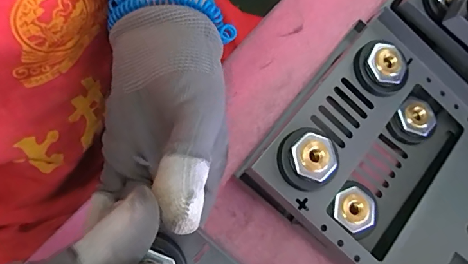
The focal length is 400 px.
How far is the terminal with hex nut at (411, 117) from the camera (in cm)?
28.6
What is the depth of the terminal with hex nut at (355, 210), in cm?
25.8
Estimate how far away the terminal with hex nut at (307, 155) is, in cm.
24.6
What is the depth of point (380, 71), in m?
0.262
